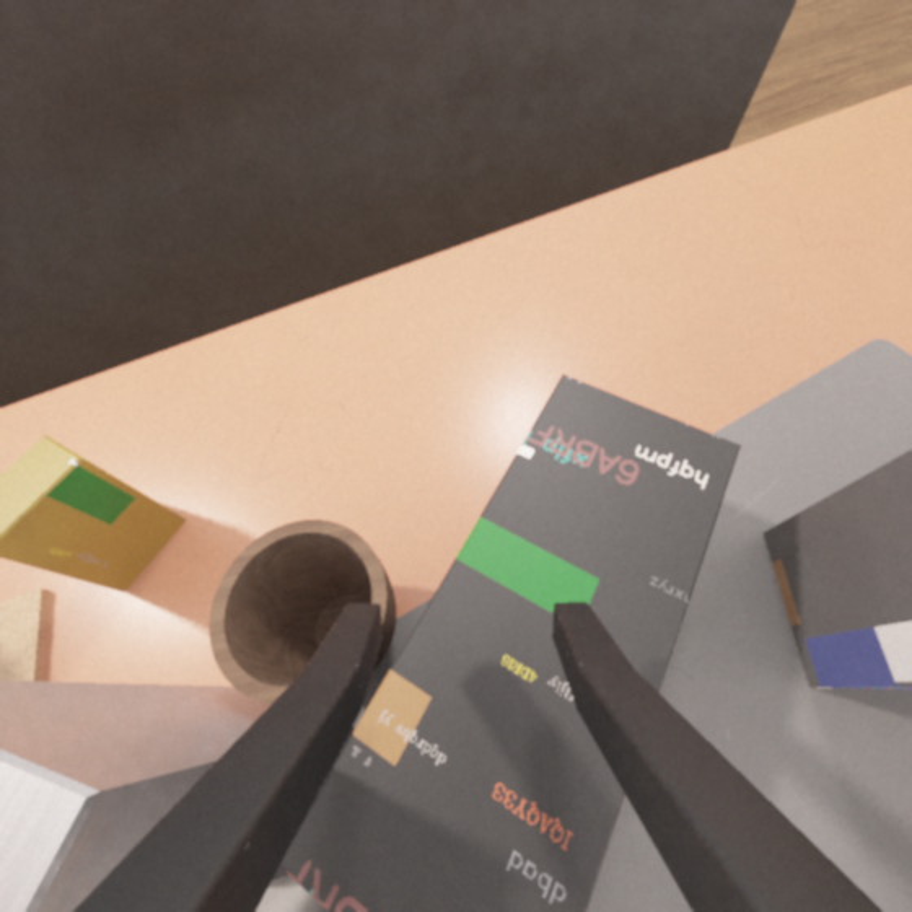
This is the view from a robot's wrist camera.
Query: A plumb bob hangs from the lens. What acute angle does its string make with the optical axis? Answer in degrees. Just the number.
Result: 28
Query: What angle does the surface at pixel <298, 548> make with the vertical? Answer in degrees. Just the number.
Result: 2
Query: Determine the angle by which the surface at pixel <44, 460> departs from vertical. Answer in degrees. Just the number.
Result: 90
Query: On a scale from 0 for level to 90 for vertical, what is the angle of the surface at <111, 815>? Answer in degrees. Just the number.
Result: 90
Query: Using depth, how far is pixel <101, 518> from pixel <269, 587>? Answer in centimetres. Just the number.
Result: 7.7
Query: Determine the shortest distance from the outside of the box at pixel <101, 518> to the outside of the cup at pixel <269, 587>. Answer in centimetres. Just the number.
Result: 7.1
